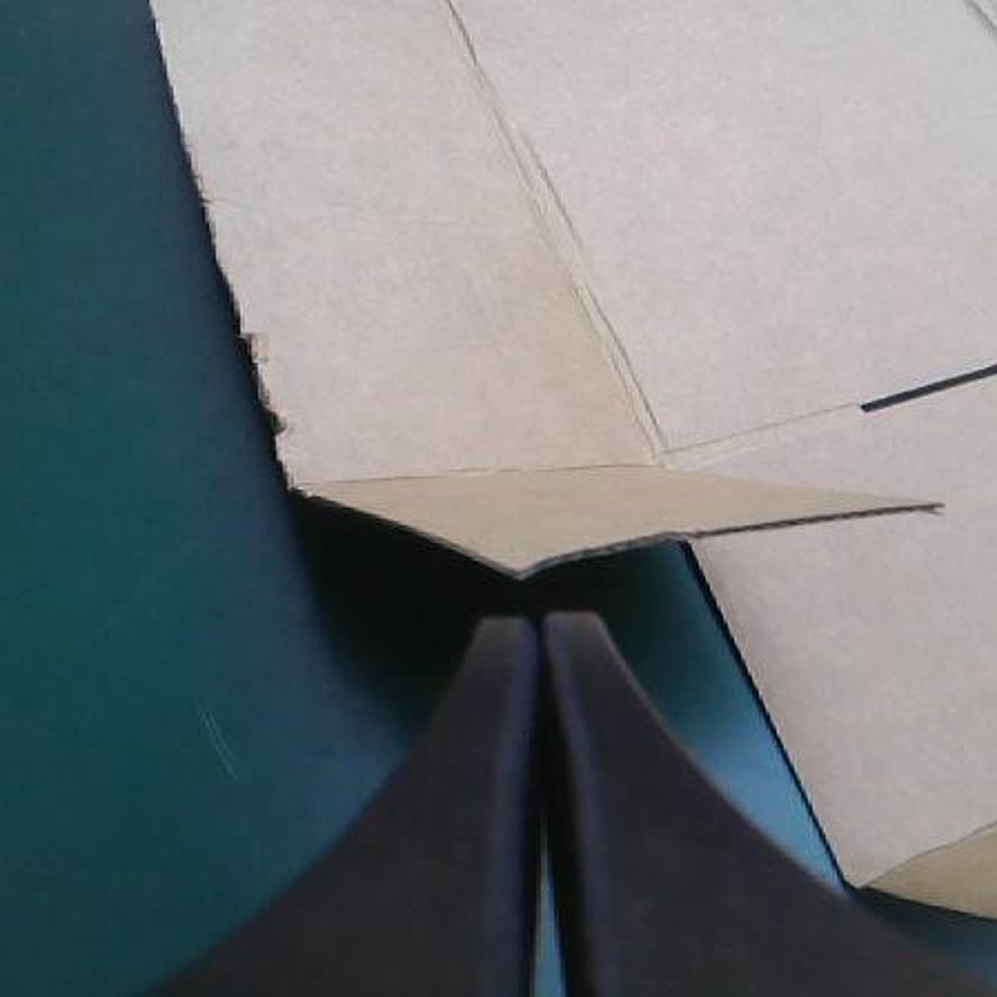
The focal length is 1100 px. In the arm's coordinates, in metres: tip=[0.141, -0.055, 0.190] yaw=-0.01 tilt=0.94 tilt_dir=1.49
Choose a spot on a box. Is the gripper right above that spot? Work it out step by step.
Box: pixel (826, 196)
Going straight down, the gripper lands at: (489, 900)
Offset right in the picture ≈ 0.104 m
Offset up in the picture ≈ 0.197 m
Picture right, in the arm's axes = (cos(yaw), sin(yaw)) = (cos(-0.01), sin(-0.01)) = (1.000, -0.010)
Picture up, in the arm's axes = (-sin(yaw), cos(yaw)) = (0.010, 1.000)
Move = offset right × picture right + offset up × picture up = 0.104 × (1.000, -0.010) + 0.197 × (0.010, 1.000) = (0.106, 0.196) m
Target = tip + move = (0.141, -0.055) + (0.106, 0.196) = (0.247, 0.141) m
Length of the move = √(0.106² + 0.196²) = 0.223 m
Lined up (within 0.02 m)? 0.223 ≥ 0.02, so no
